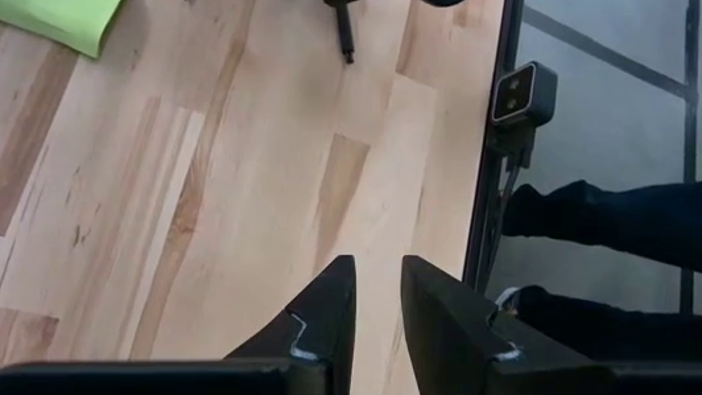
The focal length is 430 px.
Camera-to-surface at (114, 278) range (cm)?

Approx. 26.8 centimetres

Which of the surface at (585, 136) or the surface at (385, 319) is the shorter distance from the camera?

The surface at (385, 319)

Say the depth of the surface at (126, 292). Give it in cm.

Approx. 26.9 centimetres

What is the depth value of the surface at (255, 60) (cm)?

Approx. 32.3 centimetres

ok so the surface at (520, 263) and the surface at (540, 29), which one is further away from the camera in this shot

The surface at (540, 29)

